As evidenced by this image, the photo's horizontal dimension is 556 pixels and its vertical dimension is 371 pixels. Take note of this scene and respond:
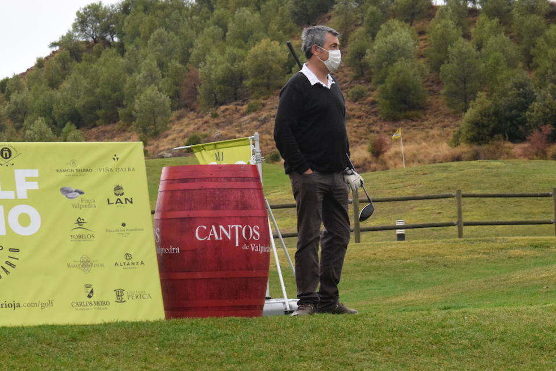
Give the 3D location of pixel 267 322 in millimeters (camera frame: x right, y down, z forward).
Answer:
(-75, 978, 6746)

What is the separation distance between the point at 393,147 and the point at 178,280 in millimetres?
59901

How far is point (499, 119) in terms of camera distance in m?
60.2

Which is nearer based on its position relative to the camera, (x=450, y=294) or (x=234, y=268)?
(x=234, y=268)

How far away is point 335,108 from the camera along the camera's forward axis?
7407 mm

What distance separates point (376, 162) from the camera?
202 feet

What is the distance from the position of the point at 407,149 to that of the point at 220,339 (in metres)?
58.8

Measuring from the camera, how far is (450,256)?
21.2 m

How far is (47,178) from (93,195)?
35 centimetres

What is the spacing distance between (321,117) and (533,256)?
14410mm

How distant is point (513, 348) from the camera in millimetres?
6334

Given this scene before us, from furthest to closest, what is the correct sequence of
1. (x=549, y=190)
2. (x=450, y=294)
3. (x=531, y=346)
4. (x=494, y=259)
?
(x=549, y=190), (x=494, y=259), (x=450, y=294), (x=531, y=346)

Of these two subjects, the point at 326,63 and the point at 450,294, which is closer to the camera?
the point at 326,63

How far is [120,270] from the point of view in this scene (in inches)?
272

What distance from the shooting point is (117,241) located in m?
6.93

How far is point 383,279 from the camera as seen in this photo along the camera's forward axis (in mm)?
18472

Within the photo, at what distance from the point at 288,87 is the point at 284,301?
83.5 inches

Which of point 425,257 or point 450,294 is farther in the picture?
point 425,257

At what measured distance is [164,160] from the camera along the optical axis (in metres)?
58.6

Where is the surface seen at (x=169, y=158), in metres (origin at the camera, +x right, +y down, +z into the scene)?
(-7.90, -2.00, 68.58)

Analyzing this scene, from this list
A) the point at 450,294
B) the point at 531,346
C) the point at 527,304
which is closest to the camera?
the point at 531,346

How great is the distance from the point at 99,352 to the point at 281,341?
1191 mm

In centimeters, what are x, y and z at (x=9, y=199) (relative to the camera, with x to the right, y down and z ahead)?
(-192, 10, 669)
